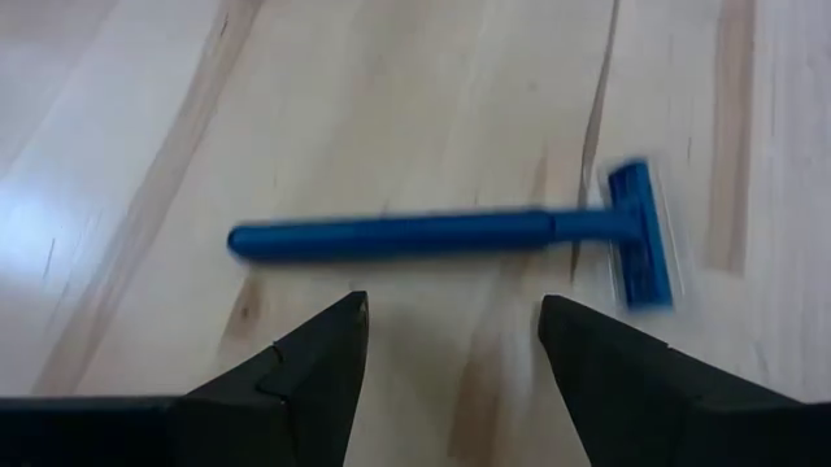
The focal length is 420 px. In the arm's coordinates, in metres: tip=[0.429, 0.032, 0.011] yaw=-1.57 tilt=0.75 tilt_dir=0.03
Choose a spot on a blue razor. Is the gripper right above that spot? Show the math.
Blue razor: at (429, 234)
Going straight down, the gripper lands at: (457, 310)
Gap right in the picture: about -0.008 m
Gap up in the picture: about 0.015 m
Picture right, in the arm's axes = (cos(yaw), sin(yaw)) = (cos(-1.57), sin(-1.57)) = (0.001, -1.000)
Picture up, in the arm's axes = (-sin(yaw), cos(yaw)) = (1.000, 0.001)
Move = gap right * picture right + gap up * picture up = -0.008 * (0.001, -1.000) + 0.015 * (1.000, 0.001) = (0.015, 0.008) m
Goal = tip + move = (0.429, 0.032) + (0.015, 0.008) = (0.444, 0.040) m
Distance to move = sqrt(0.015^2 + 0.008^2) = 0.017 m
Lined up (within 0.02 m)? 0.017 < 0.02, so yes
